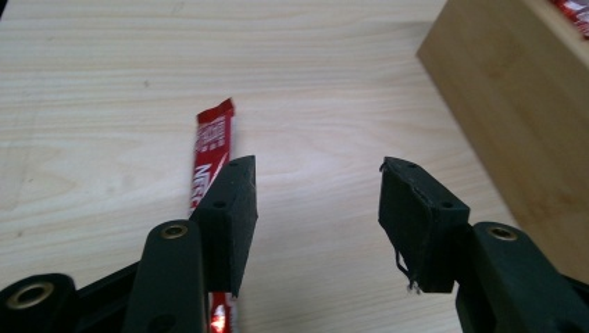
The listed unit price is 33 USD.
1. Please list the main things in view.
Red packet, black gripper jaws, wooden box, pale wooden surface
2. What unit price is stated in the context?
The stated unit price is 33 USD.
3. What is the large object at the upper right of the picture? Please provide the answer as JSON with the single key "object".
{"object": "wooden box"}
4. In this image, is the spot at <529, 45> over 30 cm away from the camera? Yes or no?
no
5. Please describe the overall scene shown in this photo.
Two black gripper jaws extend over a pale wood-grain surface, with a long, slender red packet lying beside and partly beneath the left jaw. A wooden box stands at the upper right, and something red is partly visible inside it.
